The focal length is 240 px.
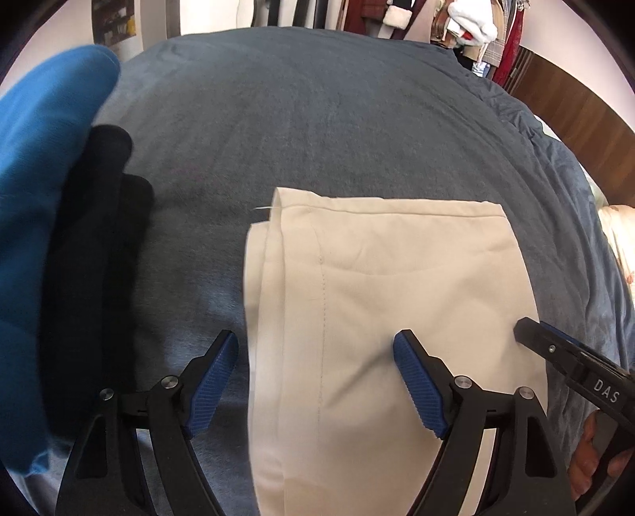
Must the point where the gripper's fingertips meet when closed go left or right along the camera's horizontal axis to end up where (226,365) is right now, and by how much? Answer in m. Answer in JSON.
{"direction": "left", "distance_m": 0.038}

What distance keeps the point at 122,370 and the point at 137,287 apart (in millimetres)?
51

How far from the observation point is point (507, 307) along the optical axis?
0.135m

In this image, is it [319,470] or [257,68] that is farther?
[257,68]

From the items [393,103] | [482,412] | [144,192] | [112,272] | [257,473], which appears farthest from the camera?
[393,103]

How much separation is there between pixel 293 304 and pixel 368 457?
3.45 inches

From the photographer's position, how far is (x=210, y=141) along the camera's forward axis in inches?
7.42

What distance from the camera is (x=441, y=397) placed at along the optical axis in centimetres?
6.4

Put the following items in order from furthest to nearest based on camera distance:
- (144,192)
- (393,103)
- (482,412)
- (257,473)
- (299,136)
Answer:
(393,103) → (299,136) → (144,192) → (257,473) → (482,412)

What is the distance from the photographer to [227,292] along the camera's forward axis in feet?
0.421

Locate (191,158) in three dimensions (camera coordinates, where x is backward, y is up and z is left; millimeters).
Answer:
(-174, 94, 104)

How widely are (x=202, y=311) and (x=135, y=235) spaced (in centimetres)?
8.0

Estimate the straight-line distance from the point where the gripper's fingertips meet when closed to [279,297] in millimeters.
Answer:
29

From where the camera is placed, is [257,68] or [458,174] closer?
[458,174]

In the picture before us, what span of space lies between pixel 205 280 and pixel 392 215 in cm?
12.3

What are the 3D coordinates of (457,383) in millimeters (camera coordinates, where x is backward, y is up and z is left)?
(-68, -40, -50)

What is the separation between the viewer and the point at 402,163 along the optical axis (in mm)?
207

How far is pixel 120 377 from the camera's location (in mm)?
95

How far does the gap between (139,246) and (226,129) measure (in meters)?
0.140

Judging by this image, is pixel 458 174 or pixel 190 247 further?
pixel 458 174

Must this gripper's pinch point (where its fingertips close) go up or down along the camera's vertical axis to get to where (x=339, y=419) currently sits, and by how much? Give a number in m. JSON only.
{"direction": "down", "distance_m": 0.036}

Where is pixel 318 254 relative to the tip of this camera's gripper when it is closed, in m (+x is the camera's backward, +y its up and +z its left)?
(0.000, 0.043, -0.003)

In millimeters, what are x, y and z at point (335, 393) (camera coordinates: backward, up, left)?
(-104, -58, -10)

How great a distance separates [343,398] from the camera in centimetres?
10.4

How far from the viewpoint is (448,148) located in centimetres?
24.7

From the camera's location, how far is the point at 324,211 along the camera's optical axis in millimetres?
147

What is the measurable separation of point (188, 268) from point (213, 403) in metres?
0.083
